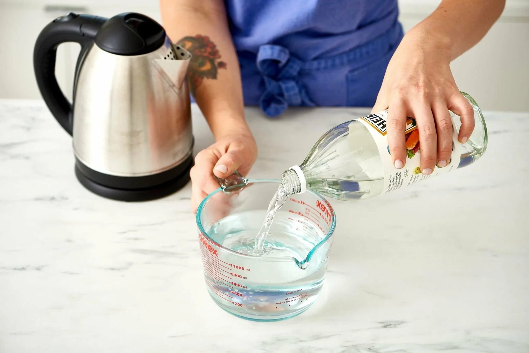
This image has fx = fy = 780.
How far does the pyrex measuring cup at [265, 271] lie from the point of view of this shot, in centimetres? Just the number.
81.8

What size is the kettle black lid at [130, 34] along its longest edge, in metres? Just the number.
0.084

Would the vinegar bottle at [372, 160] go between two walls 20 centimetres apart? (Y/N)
Y

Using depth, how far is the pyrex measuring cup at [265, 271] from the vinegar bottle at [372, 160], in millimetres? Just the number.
175

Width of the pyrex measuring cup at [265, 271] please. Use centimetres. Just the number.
16.1

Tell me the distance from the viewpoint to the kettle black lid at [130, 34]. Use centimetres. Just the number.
94.3

